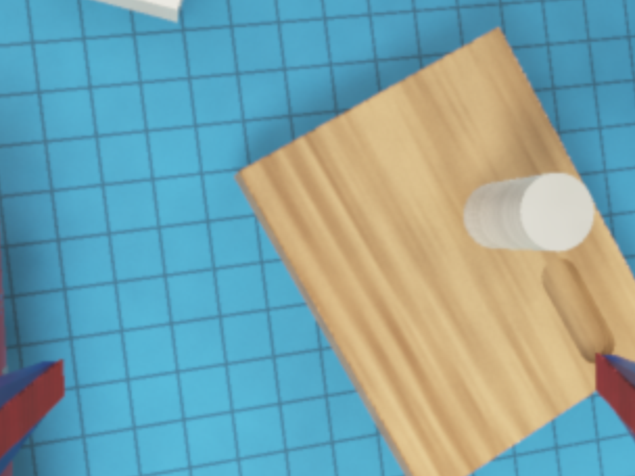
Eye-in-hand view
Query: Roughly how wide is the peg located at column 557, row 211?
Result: 1.9 cm.
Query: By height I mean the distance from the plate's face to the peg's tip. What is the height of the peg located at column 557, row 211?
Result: 4.3 cm.
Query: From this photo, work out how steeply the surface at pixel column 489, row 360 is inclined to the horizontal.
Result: 0 deg.
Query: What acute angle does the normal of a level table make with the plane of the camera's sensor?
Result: 81 deg.
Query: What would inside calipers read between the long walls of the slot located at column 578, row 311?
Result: 1.2 cm.
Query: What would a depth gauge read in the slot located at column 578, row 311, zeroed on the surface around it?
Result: 0.6 cm.
